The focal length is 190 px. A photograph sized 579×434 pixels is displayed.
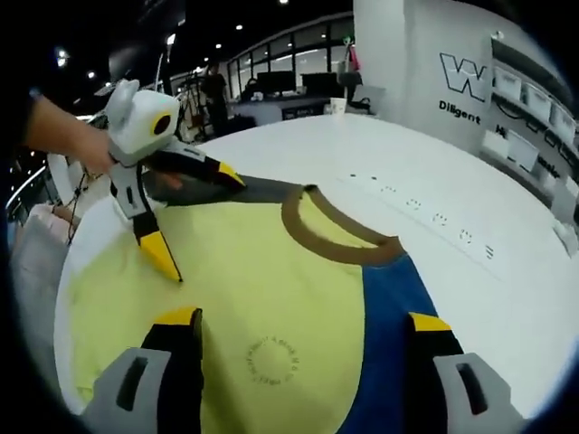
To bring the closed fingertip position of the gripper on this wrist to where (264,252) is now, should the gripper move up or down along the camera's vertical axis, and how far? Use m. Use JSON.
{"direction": "up", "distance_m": 0.031}

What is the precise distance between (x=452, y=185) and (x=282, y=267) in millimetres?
335

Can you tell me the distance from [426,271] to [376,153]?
0.30 meters

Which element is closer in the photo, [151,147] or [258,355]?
[258,355]

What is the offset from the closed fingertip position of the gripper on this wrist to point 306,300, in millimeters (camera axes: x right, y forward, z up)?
(-7, 4, 1)

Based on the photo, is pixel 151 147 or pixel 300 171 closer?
pixel 151 147

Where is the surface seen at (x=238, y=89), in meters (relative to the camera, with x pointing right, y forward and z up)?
(-1.999, 4.813, 4.415)

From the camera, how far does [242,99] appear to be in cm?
232.9

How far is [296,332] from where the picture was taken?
11.3cm

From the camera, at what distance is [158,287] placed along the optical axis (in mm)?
138

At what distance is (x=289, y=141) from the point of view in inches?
16.96

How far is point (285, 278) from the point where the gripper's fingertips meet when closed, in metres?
0.03

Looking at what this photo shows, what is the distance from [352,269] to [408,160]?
0.32m

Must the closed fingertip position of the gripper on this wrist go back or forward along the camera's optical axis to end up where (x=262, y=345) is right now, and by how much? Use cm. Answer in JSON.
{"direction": "back", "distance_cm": 2.2}

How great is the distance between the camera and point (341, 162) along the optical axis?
32.2 centimetres

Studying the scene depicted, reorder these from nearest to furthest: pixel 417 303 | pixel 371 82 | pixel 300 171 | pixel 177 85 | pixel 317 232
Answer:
pixel 417 303, pixel 317 232, pixel 300 171, pixel 371 82, pixel 177 85

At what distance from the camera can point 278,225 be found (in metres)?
0.20

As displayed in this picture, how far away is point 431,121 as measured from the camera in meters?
1.61

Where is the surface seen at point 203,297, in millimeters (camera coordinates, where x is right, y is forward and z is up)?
(-79, 134, -58)

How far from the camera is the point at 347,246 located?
17.1 centimetres

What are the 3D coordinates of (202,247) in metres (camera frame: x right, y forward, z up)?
(-0.100, 0.177, -0.022)

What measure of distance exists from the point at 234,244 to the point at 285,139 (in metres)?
0.36

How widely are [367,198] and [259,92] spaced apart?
2.60m

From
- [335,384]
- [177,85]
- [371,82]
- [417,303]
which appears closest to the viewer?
[335,384]

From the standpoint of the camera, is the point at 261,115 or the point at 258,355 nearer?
the point at 258,355

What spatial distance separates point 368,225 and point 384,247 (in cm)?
3.6

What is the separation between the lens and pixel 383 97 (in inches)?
59.44
